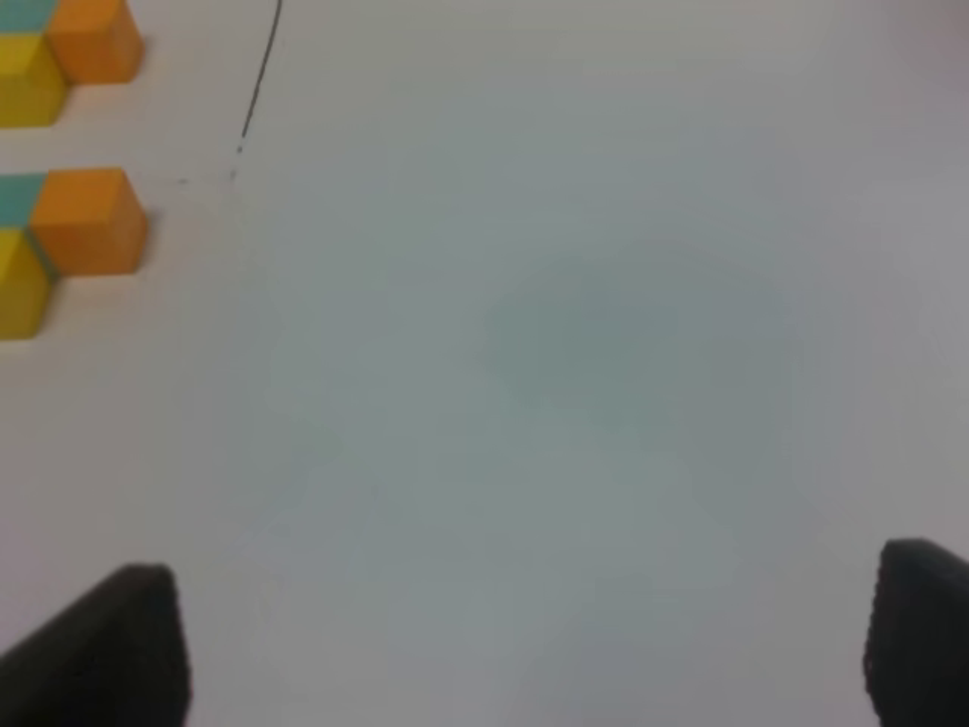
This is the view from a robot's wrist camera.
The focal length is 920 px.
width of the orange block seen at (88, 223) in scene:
6 cm
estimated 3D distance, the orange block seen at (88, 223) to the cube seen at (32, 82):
16 cm
